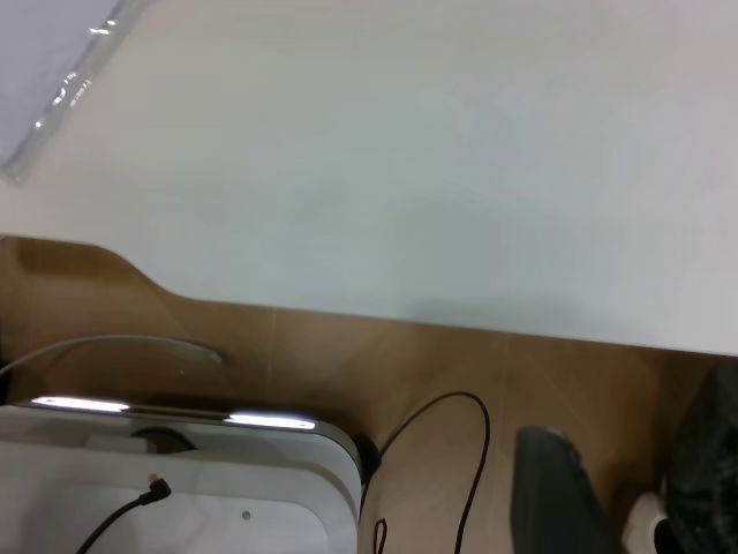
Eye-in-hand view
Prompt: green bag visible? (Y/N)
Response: N

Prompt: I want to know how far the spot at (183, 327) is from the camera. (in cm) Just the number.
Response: 108.3

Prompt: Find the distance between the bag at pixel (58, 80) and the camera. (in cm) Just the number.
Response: 40.9

